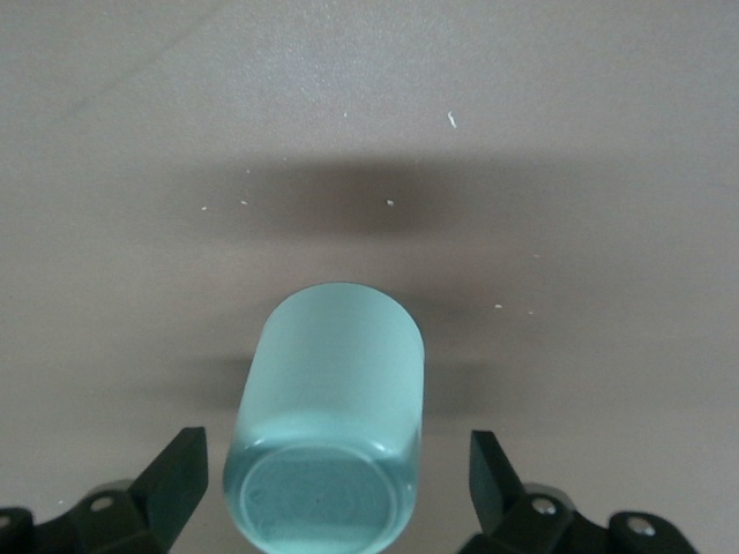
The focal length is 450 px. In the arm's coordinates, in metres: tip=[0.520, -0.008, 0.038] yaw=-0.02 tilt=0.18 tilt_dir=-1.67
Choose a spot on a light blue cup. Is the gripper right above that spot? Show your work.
Light blue cup: at (321, 470)
Where the gripper would land: (342, 441)
Gap right in the picture ≈ -0.002 m
Gap up in the picture ≈ 0.020 m, after correcting for the viewing angle (in raw pixels, the point is below the landing spot)
Picture right, in the arm's axes = (cos(yaw), sin(yaw)) = (cos(-0.02), sin(-0.02)) = (1.000, -0.020)
Picture up, in the arm's axes = (-sin(yaw), cos(yaw)) = (0.020, 1.000)
Move = gap right × picture right + gap up × picture up = -0.002 × (1.000, -0.020) + 0.020 × (0.020, 1.000) = (-0.002, 0.020) m
New position = tip + move = (0.520, -0.008) + (-0.002, 0.020) = (0.518, 0.012) m
Length of the move = √((-0.002)² + 0.020²) = 0.02010 m
Lined up (within 0.02 m)? 0.02010 ≥ 0.02, so no
